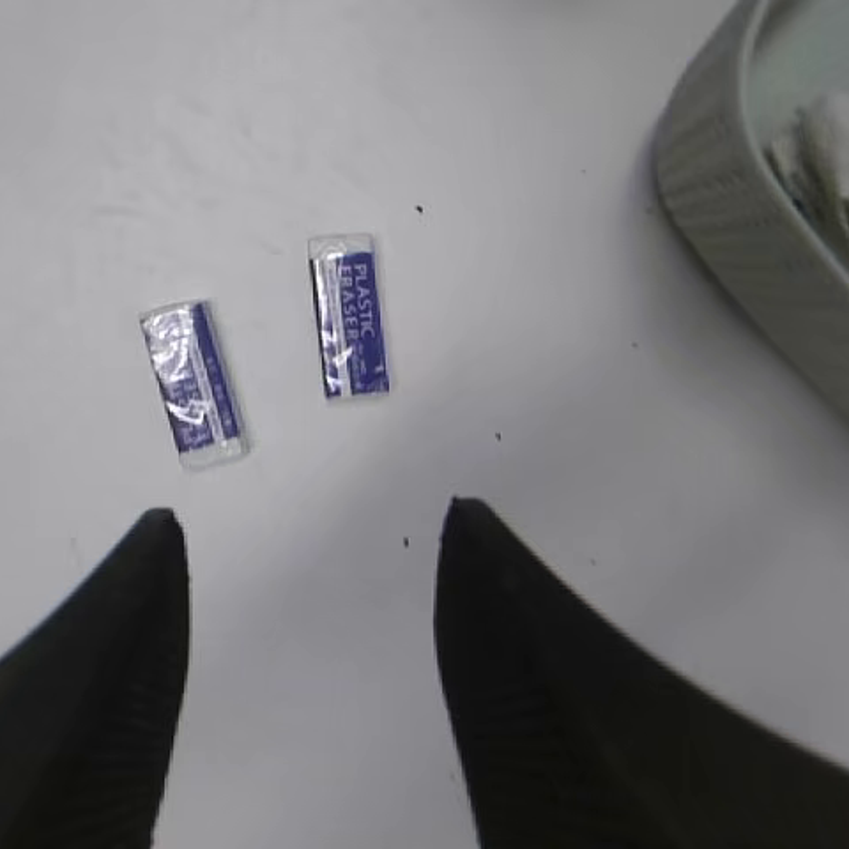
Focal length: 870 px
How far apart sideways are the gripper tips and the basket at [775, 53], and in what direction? Right 13.9 cm
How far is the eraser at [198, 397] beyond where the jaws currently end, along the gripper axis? About 13.9 cm
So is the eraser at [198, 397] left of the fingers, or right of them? Left
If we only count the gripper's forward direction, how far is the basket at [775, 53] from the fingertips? About 17.0 cm
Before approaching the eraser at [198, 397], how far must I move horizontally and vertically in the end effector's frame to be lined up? Left 3.2 cm and down 3.7 cm
